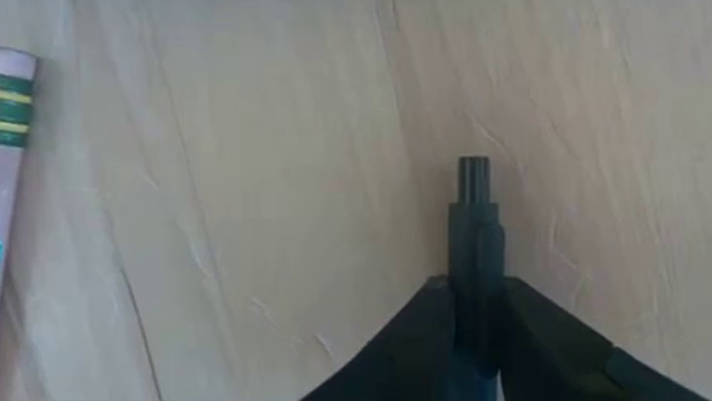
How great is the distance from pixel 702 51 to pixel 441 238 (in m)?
0.064

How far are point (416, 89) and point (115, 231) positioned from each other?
7.1 cm

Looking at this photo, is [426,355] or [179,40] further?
[179,40]

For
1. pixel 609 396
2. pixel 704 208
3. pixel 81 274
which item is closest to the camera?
pixel 609 396

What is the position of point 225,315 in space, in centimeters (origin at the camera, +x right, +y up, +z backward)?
(-2.8, -2.5, -11.7)

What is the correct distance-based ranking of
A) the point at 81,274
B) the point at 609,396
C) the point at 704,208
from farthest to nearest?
the point at 81,274
the point at 704,208
the point at 609,396

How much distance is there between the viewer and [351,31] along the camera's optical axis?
0.111 metres

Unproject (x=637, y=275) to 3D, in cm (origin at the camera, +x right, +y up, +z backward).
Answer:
(5.7, -1.5, -10.1)

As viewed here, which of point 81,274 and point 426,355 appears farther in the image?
point 81,274

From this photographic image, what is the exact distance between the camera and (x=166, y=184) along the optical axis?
119 millimetres

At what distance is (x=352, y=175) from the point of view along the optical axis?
112 millimetres

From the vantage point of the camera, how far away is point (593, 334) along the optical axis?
0.073 m

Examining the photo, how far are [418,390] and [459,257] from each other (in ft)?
0.141

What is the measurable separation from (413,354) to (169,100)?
7.9 cm

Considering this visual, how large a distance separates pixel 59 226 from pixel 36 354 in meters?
0.029

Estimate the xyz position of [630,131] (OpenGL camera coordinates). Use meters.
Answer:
(0.055, 0.014, -0.101)

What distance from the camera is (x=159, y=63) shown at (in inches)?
4.68

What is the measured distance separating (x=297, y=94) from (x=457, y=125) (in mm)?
34

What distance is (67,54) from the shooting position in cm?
12.3

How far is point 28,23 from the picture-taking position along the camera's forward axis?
12.4cm

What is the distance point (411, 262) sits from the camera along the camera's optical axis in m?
0.109

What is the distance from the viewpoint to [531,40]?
0.105m

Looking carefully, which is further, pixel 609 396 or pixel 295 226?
pixel 295 226
